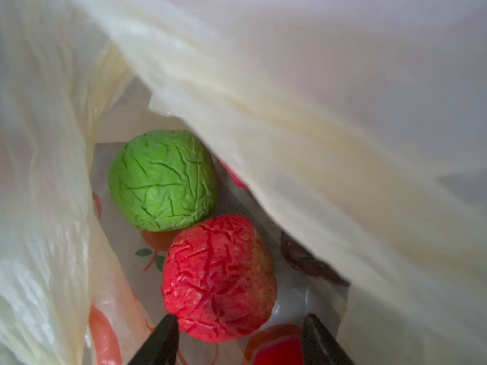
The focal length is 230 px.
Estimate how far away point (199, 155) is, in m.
0.129
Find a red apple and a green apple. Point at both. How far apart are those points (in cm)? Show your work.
Red apple: pixel (218, 277), depth ≈ 10.8 cm
Green apple: pixel (162, 185), depth ≈ 12.0 cm
Difference across the image ≈ 5.0 cm
Depth difference = 12.0 - 10.8 = 1.2 cm
Distance = √(difference across the image² + depth difference²) = √(5.0² + 1.2²) = 5.1 cm
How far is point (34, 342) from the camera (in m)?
0.090
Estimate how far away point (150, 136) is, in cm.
12.6
